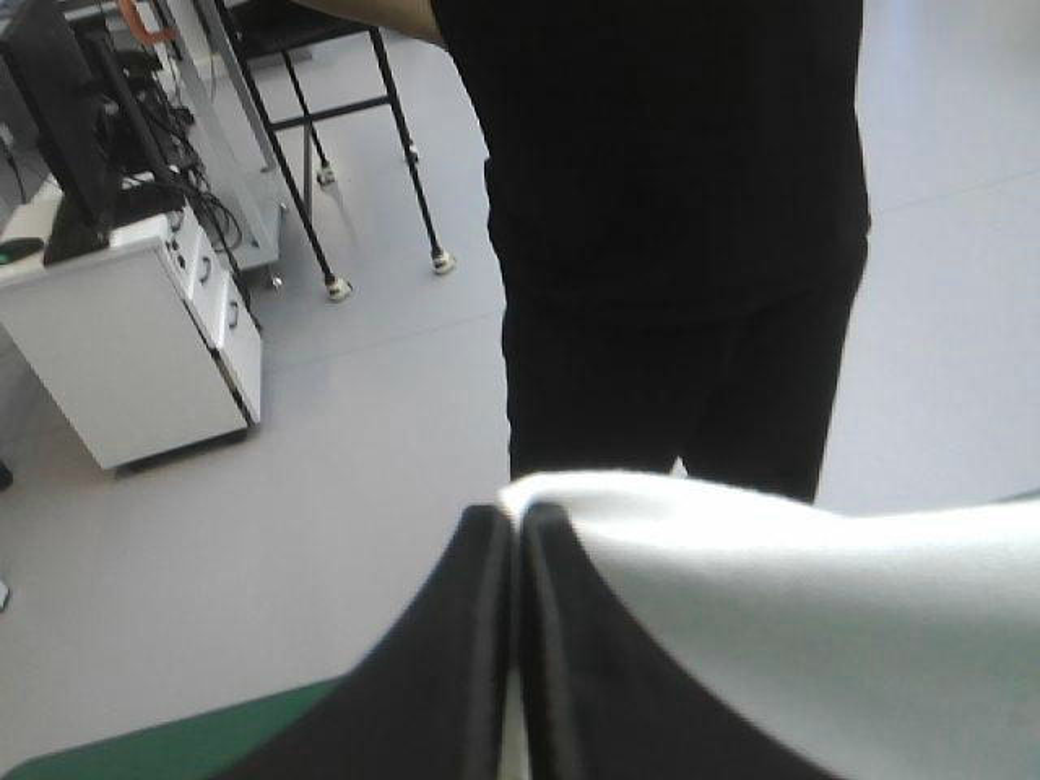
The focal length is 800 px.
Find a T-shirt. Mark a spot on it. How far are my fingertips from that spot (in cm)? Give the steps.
Where the fingertips would meet: at (524, 561), depth ~ 12.0 cm
T-shirt: at (673, 138), depth ~ 55.0 cm
Forward = object depth - fingertip depth = 55.0 - 12.0 = 43.0 cm
Right of the fingertips ~ 10.8 cm
Down from the fingertips ~ -17.6 cm
Straight-line distance = sqrt(forward**2 + right**2 + down**2) = sqrt(43.0**2 + 10.8**2 + (-17.6)**2) = 47.7 cm
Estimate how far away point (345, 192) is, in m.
2.97
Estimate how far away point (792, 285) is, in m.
0.66
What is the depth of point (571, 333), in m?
0.67
